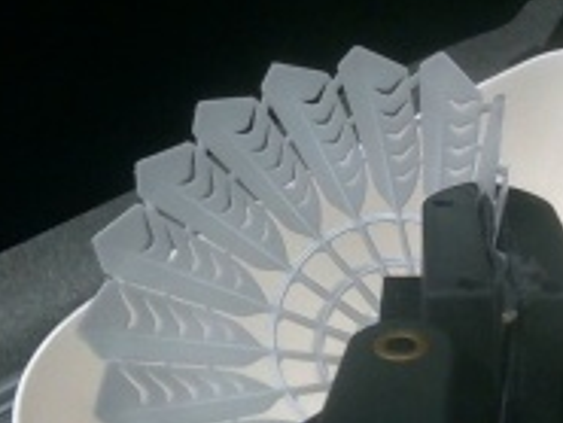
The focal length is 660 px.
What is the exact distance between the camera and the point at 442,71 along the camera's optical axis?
0.498 ft

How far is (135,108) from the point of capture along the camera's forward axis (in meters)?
1.290

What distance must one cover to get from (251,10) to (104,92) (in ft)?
0.976

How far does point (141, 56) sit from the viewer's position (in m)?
1.235

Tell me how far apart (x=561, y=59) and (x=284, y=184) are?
16.0 centimetres

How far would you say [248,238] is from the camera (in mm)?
170

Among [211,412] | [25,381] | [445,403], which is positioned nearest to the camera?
[445,403]

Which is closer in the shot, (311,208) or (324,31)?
(311,208)

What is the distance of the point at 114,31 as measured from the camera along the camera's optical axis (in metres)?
1.193

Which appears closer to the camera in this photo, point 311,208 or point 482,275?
point 482,275

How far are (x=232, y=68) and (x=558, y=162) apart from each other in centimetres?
105.8

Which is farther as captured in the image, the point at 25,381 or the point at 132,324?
the point at 25,381

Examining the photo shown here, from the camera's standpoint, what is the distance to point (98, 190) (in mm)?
1374

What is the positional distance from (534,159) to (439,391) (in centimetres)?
26.1

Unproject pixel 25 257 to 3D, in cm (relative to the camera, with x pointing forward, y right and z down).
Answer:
(151.6, -52.1, 9.5)

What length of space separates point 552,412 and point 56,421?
18.7cm

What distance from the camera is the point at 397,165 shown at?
0.536ft

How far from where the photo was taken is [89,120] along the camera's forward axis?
4.187 feet

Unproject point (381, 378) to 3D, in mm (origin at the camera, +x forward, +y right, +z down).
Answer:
(67, 10, 17)

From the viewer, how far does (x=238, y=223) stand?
0.170 metres

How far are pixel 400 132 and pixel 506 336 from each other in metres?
0.091

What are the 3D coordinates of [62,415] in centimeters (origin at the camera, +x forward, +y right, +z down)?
(23.1, -6.8, 6.6)

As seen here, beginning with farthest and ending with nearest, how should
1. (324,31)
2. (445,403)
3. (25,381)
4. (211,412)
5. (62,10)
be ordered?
(324,31)
(62,10)
(25,381)
(211,412)
(445,403)
